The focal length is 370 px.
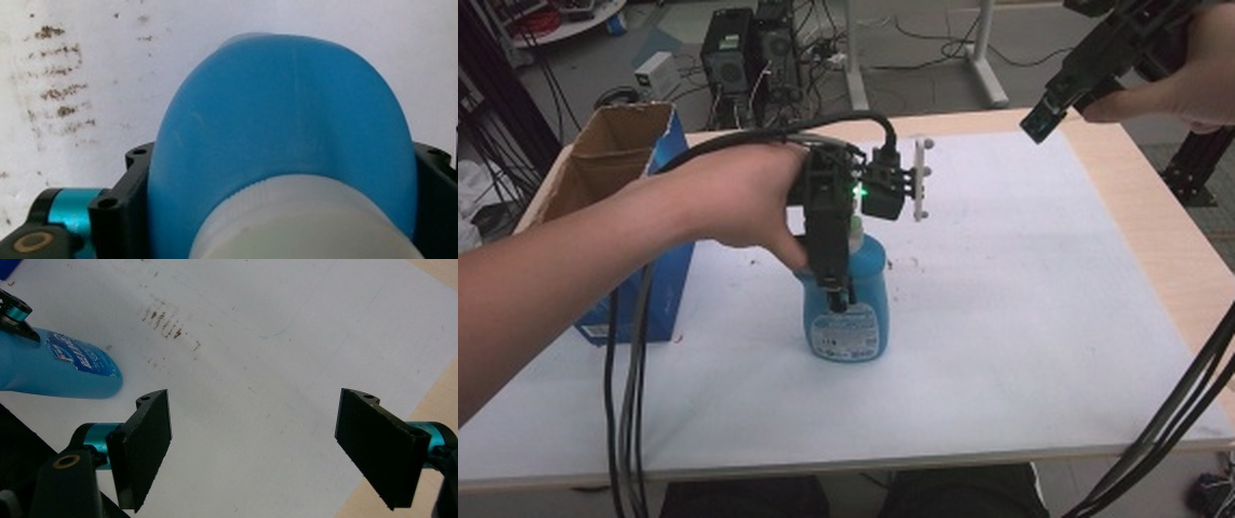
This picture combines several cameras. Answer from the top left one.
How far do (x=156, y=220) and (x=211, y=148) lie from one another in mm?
22

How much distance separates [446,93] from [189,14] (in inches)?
6.40

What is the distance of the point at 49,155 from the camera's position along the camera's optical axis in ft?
0.78

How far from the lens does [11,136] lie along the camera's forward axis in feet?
0.78

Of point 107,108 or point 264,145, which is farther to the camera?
point 107,108

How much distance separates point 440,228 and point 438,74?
170mm

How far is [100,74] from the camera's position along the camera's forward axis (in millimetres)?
227

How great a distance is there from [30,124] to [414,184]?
223 mm

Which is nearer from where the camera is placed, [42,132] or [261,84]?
[261,84]

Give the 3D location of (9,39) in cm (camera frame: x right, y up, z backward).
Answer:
(-12.6, 5.1, -22.5)

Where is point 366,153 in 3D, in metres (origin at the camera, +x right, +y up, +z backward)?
(0.031, -0.005, -0.082)

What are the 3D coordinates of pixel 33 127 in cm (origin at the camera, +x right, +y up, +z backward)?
(-11.9, 0.1, -23.5)

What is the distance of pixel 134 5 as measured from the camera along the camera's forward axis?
0.22 metres

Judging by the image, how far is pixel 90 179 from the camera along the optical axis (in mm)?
241

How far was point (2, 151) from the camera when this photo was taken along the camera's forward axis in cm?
23.9

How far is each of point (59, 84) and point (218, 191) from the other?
0.19m

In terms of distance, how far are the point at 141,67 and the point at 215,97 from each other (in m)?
0.15

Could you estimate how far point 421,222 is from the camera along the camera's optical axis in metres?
0.09

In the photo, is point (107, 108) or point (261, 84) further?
point (107, 108)

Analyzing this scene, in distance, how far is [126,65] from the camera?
226 millimetres

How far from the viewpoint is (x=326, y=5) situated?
0.710 ft
